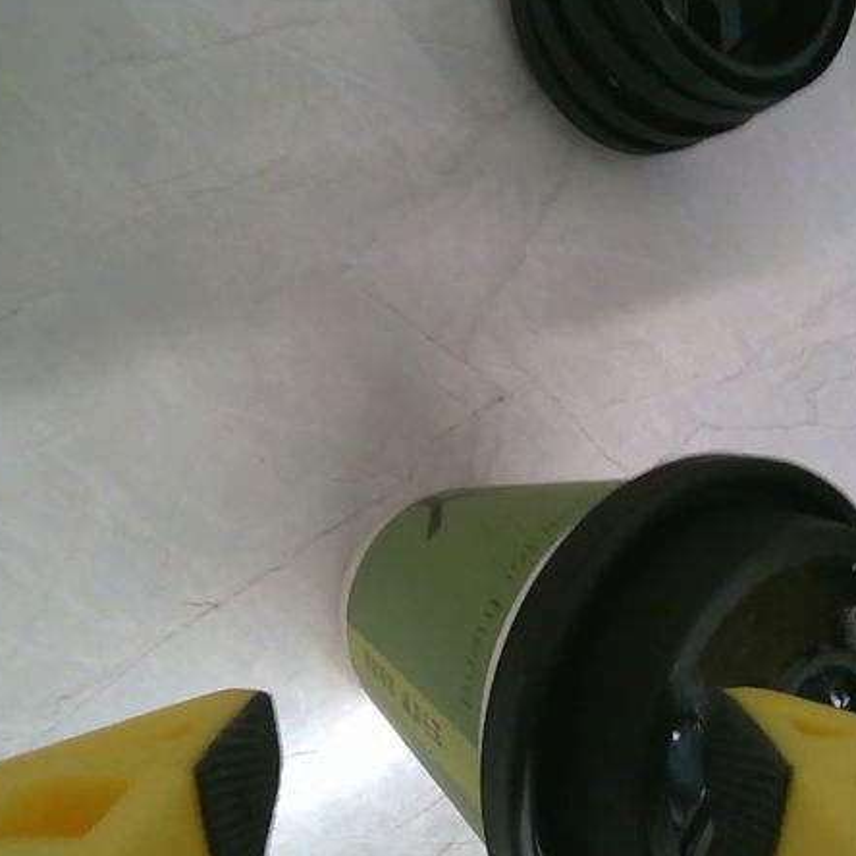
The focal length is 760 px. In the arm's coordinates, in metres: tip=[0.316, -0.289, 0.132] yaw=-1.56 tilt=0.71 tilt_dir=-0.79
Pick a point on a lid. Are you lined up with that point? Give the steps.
Lid: pixel (650, 633)
Spot straight below the gripper: (252, 592)
Offset right in the picture ~ 0.020 m
Offset up in the picture ~ 0.010 m (measured in the arm's xy plane; from this camera angle, the point appears below the landing spot)
Picture right, in the arm's axes = (cos(yaw), sin(yaw)) = (cos(-1.56), sin(-1.56)) = (0.011, -1.000)
Picture up, in the arm's axes = (-sin(yaw), cos(yaw)) = (1.000, 0.011)
Move = offset right * picture right + offset up * picture up = 0.020 * (0.011, -1.000) + 0.010 * (1.000, 0.011) = (0.010, -0.020) m
Target = tip + move = (0.316, -0.289) + (0.010, -0.020) = (0.326, -0.309) m
Distance to move = sqrt(0.010**2 + (-0.020)**2) = 0.022 m
Lined up (within 0.02 m)? 0.022 >= 0.02, so no
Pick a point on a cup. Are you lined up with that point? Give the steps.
Cup: pixel (448, 623)
Spot straight below the gripper: (252, 592)
Offset right in the picture ~ 0.015 m
Offset up in the picture ~ 0.004 m
Picture right, in the arm's axes = (cos(yaw), sin(yaw)) = (cos(-1.56), sin(-1.56)) = (0.011, -1.000)
Picture up, in the arm's axes = (-sin(yaw), cos(yaw)) = (1.000, 0.011)
Move = offset right * picture right + offset up * picture up = 0.015 * (0.011, -1.000) + 0.004 * (1.000, 0.011) = (0.004, -0.015) m
Target = tip + move = (0.316, -0.289) + (0.004, -0.015) = (0.320, -0.304) m
Distance to move = sqrt(0.004**2 + (-0.015)**2) = 0.016 m
Lined up (within 0.02 m)? 0.016 < 0.02, so yes
